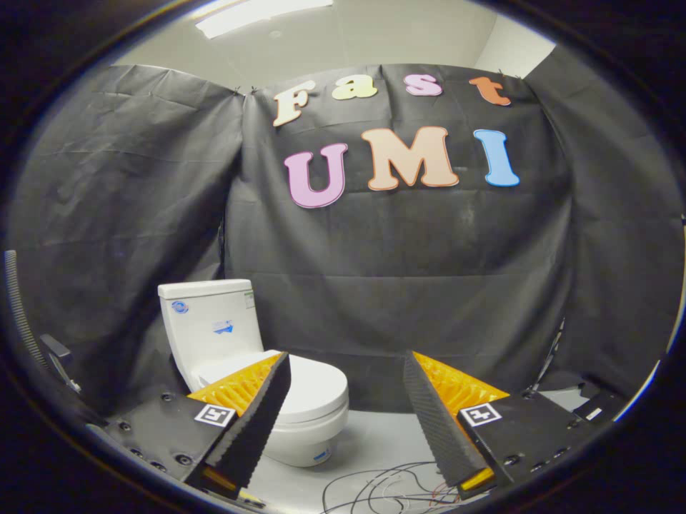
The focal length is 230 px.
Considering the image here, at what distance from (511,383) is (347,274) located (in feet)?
2.992

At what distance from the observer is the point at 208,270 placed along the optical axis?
938 mm

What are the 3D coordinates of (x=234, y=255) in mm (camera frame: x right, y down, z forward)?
(-508, -14, 1017)

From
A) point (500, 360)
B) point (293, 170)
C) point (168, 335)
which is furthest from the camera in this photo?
point (293, 170)

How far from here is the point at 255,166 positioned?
1005mm

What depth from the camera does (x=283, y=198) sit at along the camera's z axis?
97.7 centimetres

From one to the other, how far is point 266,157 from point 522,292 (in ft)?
4.230

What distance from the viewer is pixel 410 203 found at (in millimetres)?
803

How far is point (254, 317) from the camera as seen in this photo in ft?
2.724

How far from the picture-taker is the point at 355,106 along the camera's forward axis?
2.753 feet

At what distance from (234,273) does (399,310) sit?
2.489 ft

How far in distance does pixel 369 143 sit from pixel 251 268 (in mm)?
798

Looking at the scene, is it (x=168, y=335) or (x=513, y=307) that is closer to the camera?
(x=168, y=335)

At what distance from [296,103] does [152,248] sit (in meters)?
1.018

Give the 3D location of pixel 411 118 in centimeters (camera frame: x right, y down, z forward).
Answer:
(27.3, -65.8, 77.2)

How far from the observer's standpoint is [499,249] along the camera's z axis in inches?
27.92

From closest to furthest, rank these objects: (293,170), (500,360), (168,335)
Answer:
(168,335) → (500,360) → (293,170)

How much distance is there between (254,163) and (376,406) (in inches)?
56.57

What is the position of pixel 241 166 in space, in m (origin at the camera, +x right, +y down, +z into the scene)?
(-0.510, -0.523, 1.018)

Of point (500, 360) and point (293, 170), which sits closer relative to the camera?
point (500, 360)

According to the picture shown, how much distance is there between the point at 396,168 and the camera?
31.48 inches

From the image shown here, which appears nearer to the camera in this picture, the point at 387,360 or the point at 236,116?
the point at 387,360

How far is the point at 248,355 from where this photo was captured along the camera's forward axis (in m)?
0.747
